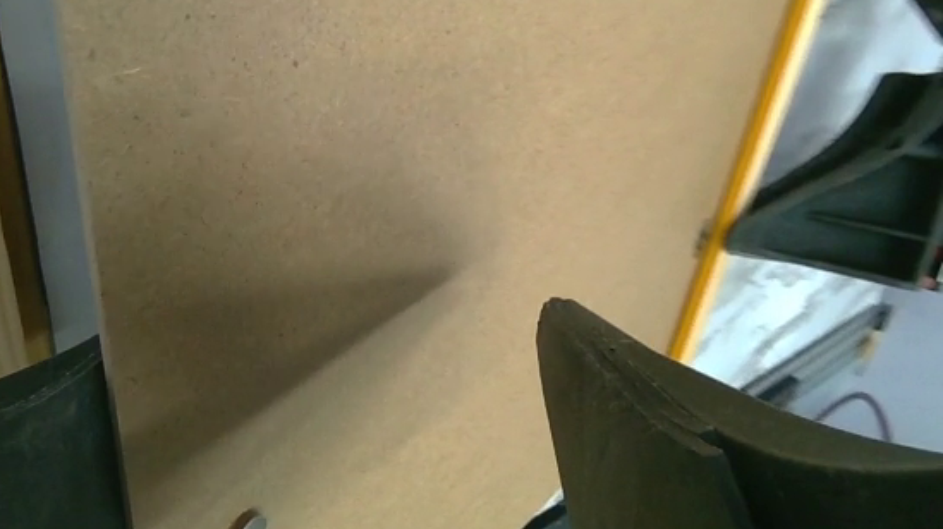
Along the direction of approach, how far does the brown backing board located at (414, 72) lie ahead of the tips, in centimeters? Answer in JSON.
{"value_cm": 2.5}

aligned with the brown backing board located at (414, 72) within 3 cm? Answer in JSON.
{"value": false}

